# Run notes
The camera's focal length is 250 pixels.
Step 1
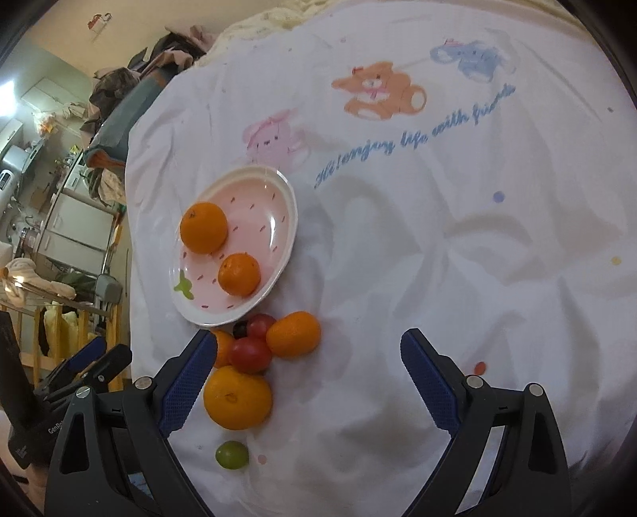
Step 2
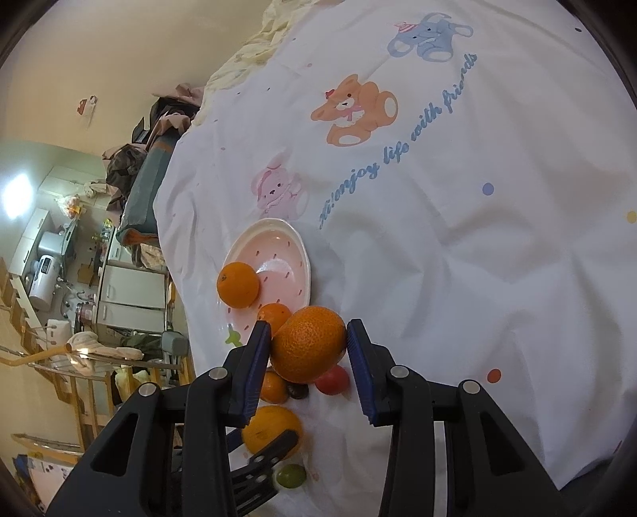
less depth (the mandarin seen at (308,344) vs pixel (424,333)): The mandarin seen at (308,344).
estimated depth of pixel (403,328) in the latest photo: 17.5 cm.
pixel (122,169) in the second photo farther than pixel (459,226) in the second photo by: 51.1 cm.
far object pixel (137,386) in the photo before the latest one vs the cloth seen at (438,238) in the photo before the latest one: The cloth seen at (438,238) in the photo before the latest one.
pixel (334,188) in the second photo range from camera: 25.1 cm.
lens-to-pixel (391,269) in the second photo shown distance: 19.5 cm.
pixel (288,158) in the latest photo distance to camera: 33.9 cm.
